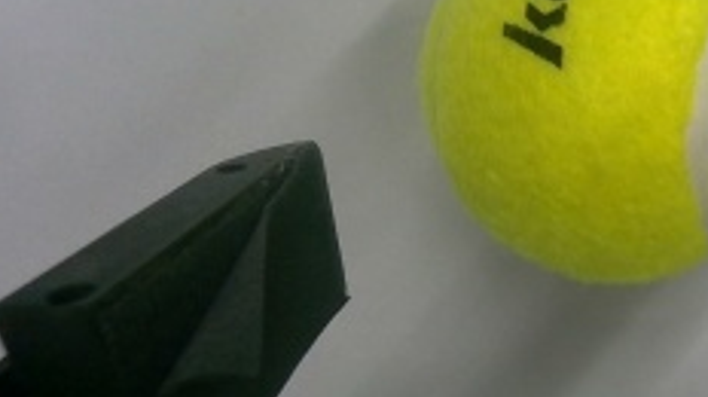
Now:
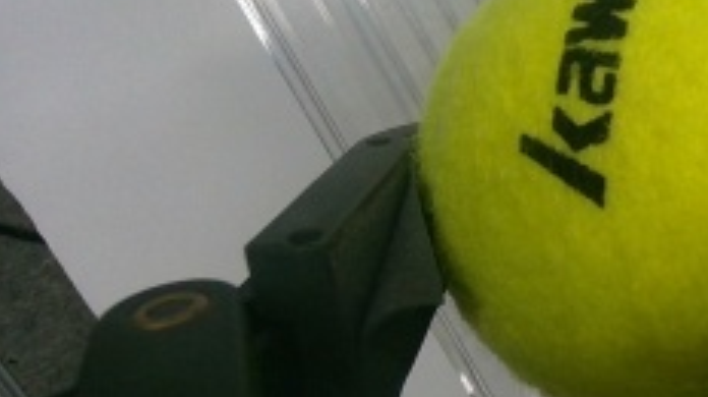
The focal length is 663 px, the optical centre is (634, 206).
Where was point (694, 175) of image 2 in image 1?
moved
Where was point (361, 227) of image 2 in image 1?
on the gripper
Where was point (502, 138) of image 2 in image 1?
moved
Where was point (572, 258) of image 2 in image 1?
moved
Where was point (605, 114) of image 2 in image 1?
moved
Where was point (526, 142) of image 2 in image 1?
moved
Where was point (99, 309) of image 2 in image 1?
out of view
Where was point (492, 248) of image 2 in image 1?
moved
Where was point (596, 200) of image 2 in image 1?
moved
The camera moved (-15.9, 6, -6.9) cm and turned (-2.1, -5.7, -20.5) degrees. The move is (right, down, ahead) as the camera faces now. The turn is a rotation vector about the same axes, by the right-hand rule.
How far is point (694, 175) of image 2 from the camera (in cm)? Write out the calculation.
Match in image 1: it moved, so can't triangulate
Depth by eye: about 7.1 cm
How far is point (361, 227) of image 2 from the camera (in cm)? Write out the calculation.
Match in image 1: it moves with the camera, so can't triangulate
Depth by eye: about 8.0 cm
